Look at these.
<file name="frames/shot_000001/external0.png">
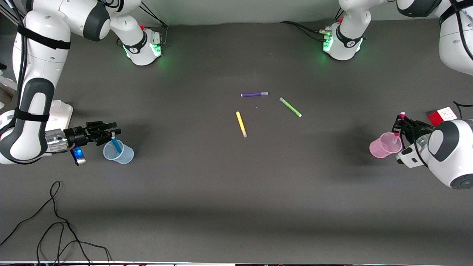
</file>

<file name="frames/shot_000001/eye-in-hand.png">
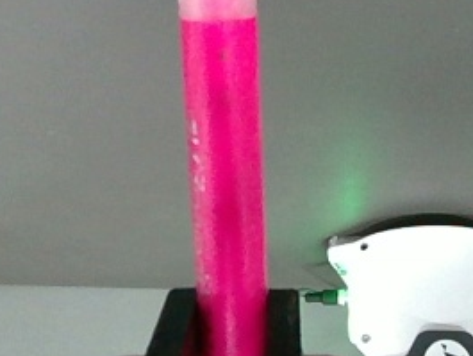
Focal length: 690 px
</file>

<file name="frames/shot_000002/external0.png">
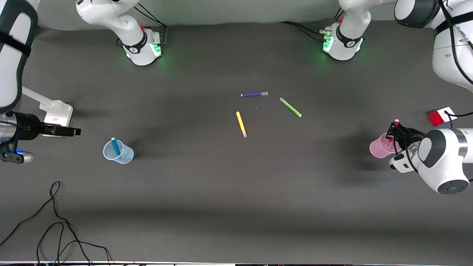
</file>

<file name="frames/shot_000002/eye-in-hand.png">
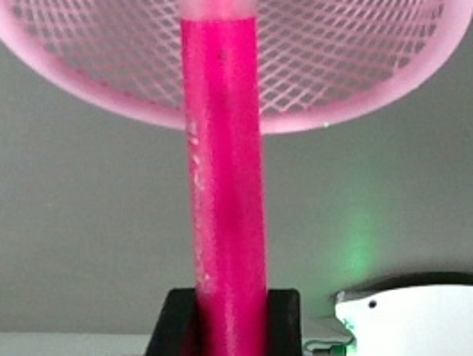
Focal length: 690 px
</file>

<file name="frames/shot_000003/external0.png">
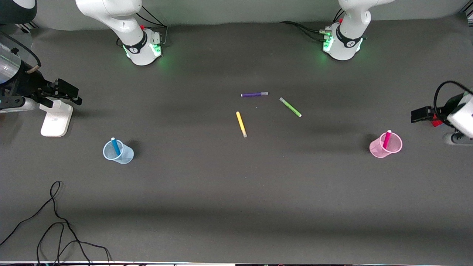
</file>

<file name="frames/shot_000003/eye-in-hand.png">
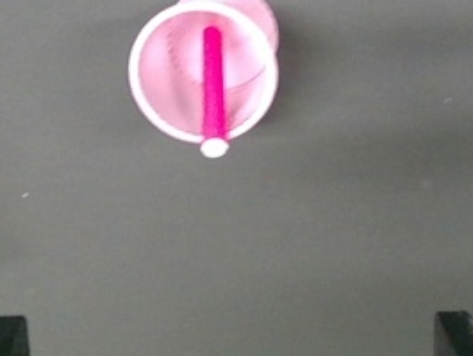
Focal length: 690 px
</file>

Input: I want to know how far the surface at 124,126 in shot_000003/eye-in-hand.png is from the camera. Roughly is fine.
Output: 55 cm.
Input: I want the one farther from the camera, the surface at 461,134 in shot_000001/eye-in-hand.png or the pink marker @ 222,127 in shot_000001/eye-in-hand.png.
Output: The surface at 461,134 in shot_000001/eye-in-hand.png.
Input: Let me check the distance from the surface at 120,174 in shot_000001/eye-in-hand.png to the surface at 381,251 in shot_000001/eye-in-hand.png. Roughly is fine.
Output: 23 cm.
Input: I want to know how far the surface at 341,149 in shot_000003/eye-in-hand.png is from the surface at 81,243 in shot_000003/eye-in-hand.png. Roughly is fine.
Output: 23 cm.
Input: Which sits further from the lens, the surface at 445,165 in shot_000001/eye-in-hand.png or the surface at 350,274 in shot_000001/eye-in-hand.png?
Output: The surface at 350,274 in shot_000001/eye-in-hand.png.
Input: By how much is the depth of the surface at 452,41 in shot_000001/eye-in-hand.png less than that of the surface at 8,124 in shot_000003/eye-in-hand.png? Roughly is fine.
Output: 20 cm.
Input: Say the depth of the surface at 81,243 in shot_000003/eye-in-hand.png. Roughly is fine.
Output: 59 cm.
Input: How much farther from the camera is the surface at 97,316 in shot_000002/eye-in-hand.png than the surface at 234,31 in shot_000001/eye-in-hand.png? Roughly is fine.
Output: 66 cm.
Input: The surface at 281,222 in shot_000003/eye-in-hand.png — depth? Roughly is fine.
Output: 57 cm.
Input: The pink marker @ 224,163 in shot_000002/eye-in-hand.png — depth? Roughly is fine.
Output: 13 cm.
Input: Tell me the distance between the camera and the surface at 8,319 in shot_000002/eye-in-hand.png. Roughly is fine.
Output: 82 cm.
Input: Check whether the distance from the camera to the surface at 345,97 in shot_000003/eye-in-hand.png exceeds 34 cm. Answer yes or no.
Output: Yes.
